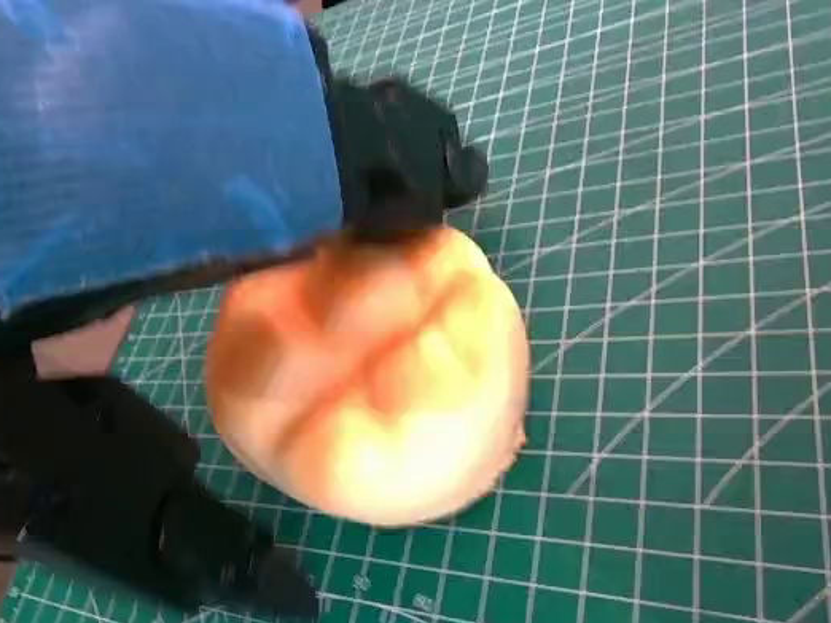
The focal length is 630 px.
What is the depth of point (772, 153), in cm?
14.6
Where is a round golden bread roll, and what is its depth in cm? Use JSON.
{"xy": [373, 383], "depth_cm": 12.5}
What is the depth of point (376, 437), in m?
0.12
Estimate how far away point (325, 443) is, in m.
0.13
